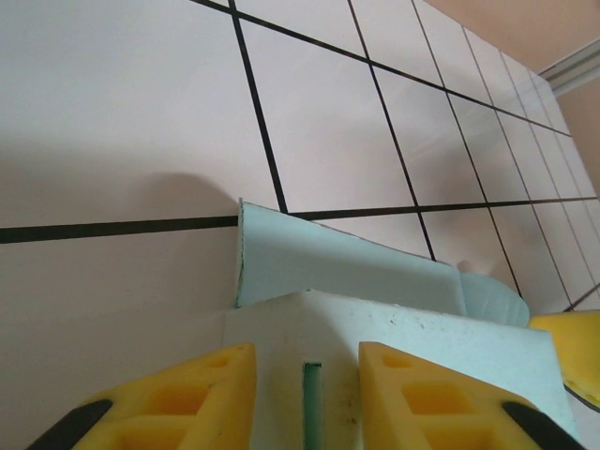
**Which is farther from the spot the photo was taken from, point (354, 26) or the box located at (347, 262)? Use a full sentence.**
Of point (354, 26) and the box located at (347, 262), the camera is farther from point (354, 26).

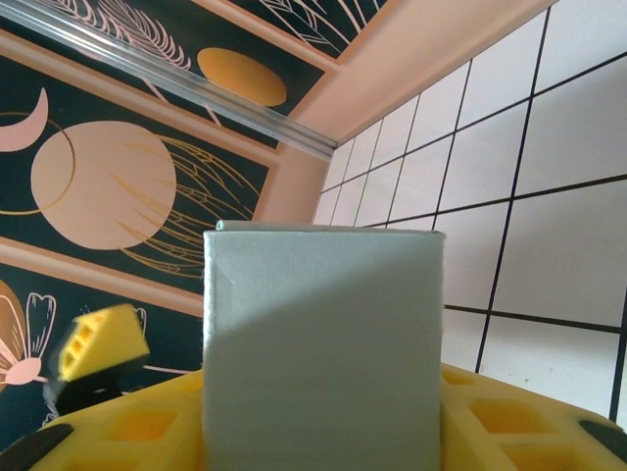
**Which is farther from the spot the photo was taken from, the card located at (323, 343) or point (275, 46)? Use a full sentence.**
Of the card located at (323, 343) and point (275, 46), the camera is farther from point (275, 46).

